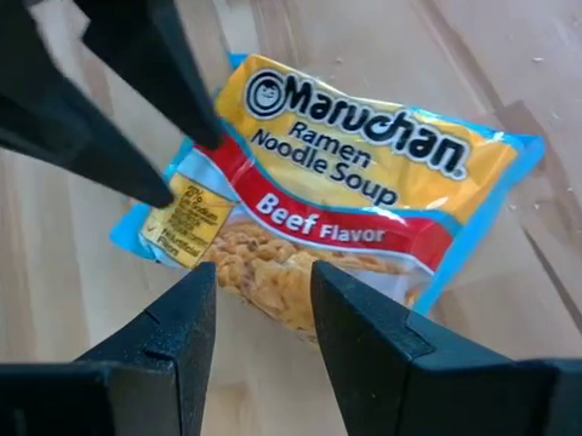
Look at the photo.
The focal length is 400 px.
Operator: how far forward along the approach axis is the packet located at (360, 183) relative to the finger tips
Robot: 5.3 centimetres
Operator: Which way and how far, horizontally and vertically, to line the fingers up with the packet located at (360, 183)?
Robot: right: 3.8 centimetres / up: 1.4 centimetres
